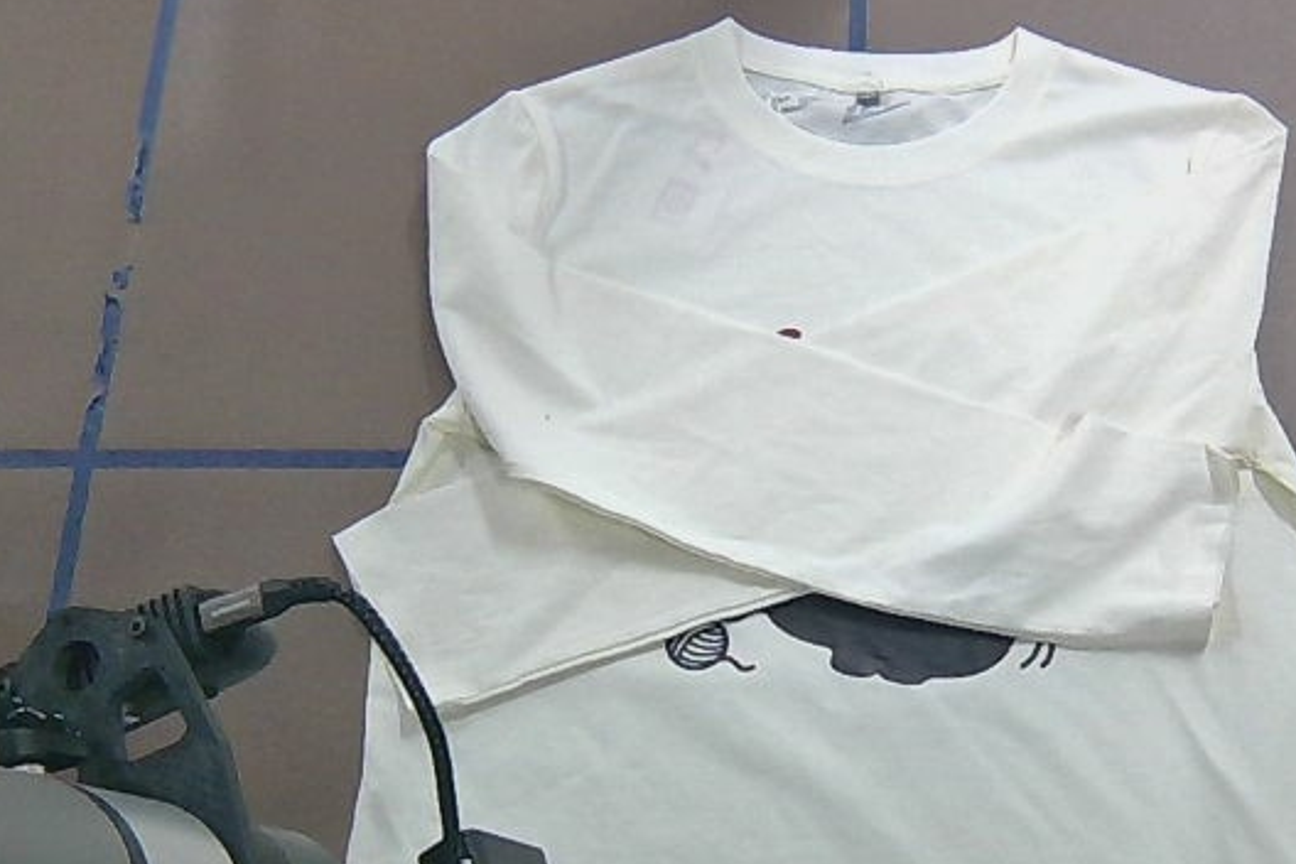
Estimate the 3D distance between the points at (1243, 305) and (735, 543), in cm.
30.3
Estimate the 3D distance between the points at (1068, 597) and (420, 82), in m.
0.482
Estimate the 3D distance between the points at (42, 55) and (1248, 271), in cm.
69.4
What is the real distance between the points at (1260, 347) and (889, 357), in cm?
19.8
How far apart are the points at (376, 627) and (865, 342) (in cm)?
29.5
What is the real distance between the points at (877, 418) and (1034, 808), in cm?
22.5
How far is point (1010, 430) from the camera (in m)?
0.896
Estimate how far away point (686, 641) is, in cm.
85.9
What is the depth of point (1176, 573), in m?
0.861
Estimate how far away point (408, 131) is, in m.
0.974
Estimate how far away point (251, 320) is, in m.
0.928
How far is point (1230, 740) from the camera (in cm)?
84.6
